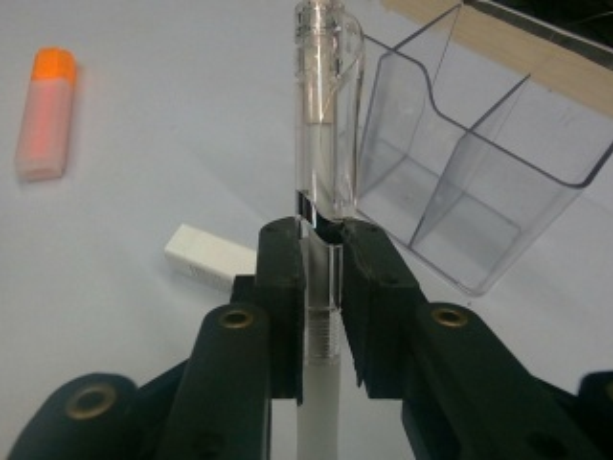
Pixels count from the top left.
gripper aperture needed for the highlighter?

2.9 cm

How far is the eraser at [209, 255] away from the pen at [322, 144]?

12.2 cm

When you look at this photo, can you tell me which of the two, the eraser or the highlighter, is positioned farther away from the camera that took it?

the highlighter

